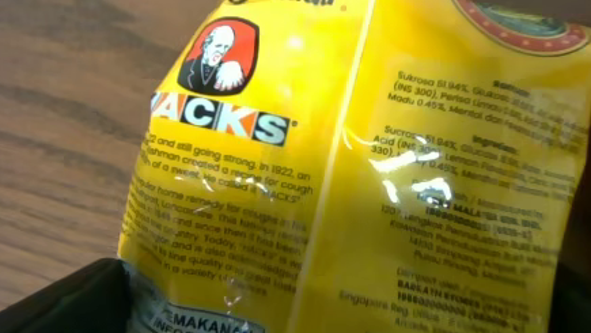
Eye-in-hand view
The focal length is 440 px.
* **the yellow sweet packet alignment move from the gripper axis:** 0 inches to the right / 1 inch up
* **the yellow sweet packet z distance from camera:** 3 inches
